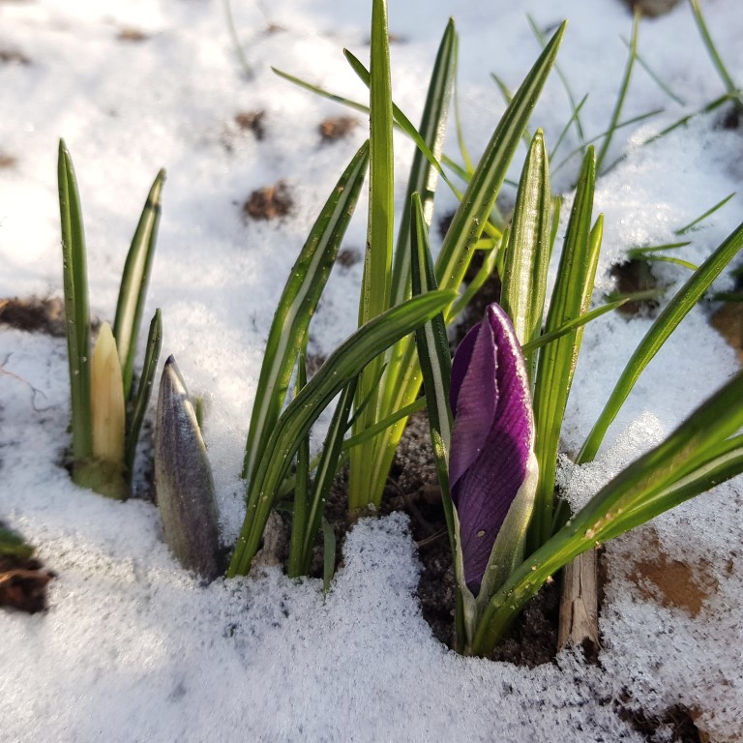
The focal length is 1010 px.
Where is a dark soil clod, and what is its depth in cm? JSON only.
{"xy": [269, 202], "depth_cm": 24.2}
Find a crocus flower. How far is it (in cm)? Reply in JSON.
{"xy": [490, 440], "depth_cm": 14.5}
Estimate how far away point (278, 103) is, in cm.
26.6
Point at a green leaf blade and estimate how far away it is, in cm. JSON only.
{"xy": [300, 308], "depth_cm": 17.1}
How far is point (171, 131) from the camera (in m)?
0.260
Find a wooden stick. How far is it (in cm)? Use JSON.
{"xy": [579, 605], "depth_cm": 17.0}
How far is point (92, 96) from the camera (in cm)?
26.4
